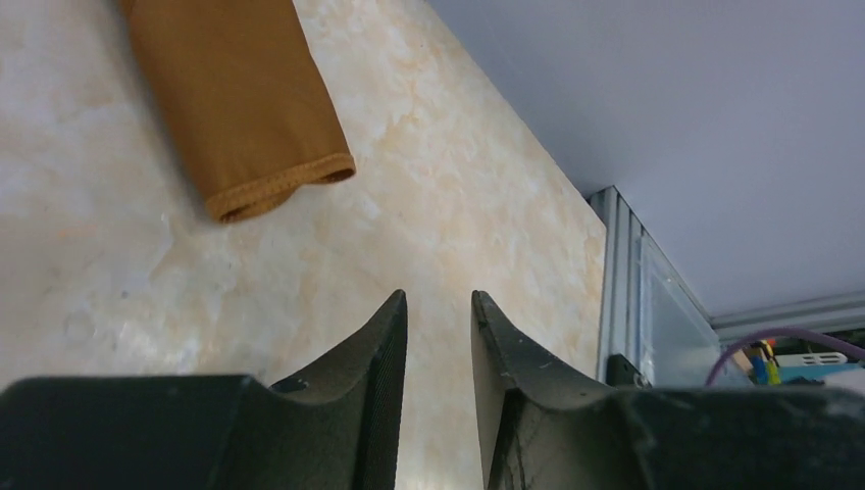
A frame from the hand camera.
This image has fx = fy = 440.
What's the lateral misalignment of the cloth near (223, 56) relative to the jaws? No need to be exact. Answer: left: 0.09 m
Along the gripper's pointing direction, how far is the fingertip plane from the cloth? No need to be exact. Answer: about 0.09 m
